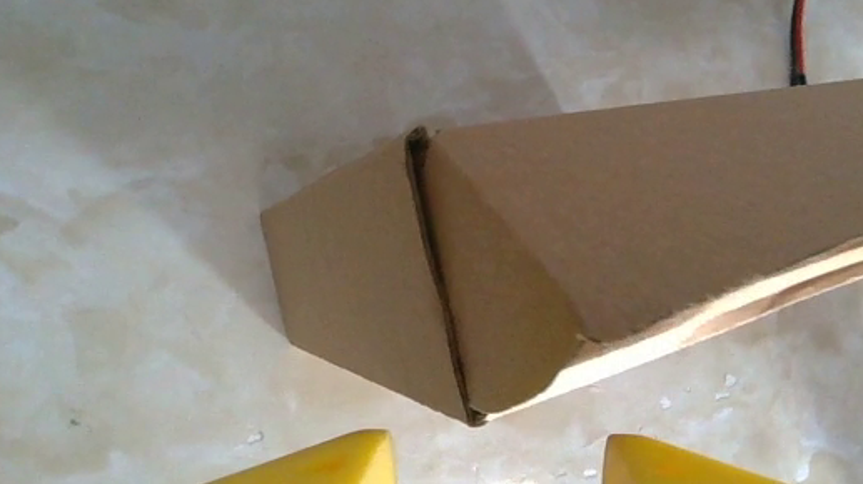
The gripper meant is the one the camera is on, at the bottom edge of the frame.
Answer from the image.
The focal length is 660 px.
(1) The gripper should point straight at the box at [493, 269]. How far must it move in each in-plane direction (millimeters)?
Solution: 1 to the left, 20 up
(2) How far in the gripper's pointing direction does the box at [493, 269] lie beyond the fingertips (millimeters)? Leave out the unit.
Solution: 21
